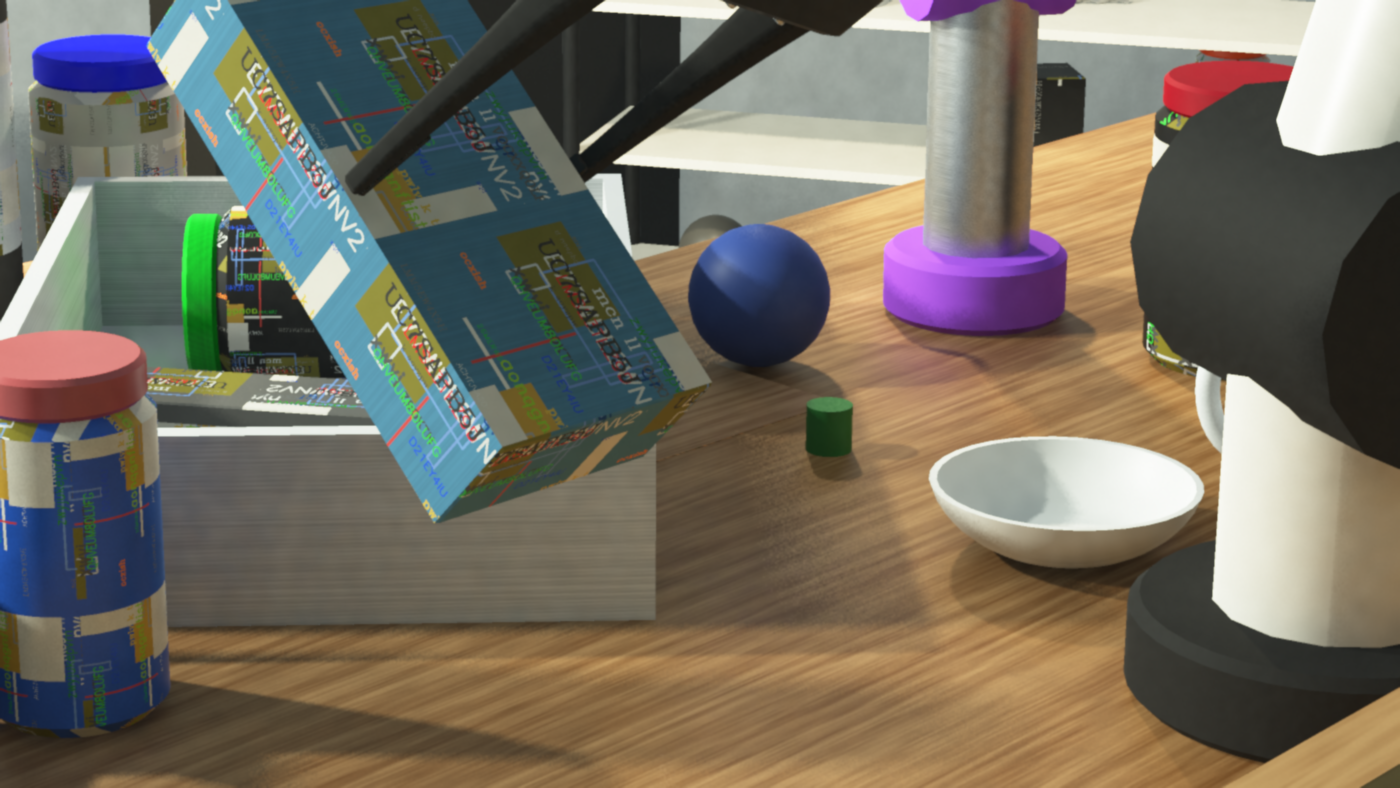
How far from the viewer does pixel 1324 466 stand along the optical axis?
103.0cm

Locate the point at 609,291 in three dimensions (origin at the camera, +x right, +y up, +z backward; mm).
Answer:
(-26, 30, -901)

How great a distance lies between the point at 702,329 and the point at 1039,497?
22.8 centimetres

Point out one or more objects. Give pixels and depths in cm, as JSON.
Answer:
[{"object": "ball", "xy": [759, 295], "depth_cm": 140.9}, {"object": "cylinder", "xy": [829, 426], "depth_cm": 132.6}]

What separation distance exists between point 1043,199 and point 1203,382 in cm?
50.4

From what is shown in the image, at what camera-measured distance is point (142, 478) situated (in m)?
1.036

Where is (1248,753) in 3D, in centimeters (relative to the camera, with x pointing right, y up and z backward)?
(18.5, -12.1, -103.9)

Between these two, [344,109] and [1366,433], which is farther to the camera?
[1366,433]

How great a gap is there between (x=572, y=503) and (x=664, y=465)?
184mm

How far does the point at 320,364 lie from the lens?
137.6 cm

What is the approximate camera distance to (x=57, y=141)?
149.6cm

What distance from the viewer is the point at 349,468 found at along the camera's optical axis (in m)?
1.129

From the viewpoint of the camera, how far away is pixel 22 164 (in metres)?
3.892

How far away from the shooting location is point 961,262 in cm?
149.6

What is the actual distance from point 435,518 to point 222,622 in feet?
0.978

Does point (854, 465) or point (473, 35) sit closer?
point (473, 35)

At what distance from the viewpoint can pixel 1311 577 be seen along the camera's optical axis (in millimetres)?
1043
